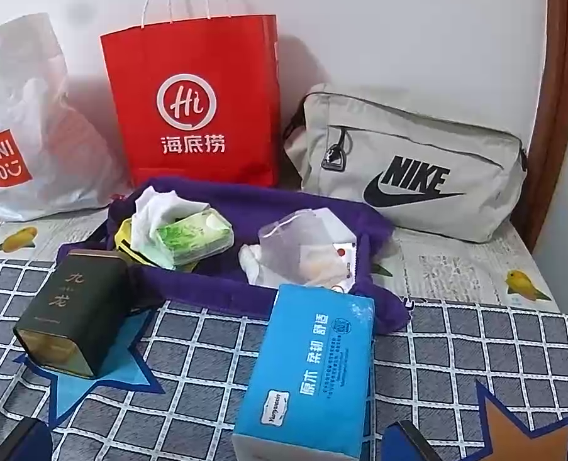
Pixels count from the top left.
The camera sees the spot at (429, 147) at a depth of 0.51 m.
From the lens, the green tissue packet seen at (194, 235) is about 0.41 m away.
The green tissue packet seen at (194, 235) and the grey Nike pouch seen at (402, 166) are 0.29 m apart.
The camera depth at the crumpled white tissue seen at (155, 210) is 0.44 m.
The camera sees the red paper bag seen at (196, 102) at a depth of 0.51 m.
The camera is separated from the grey Nike pouch seen at (402, 166) by 0.51 m.
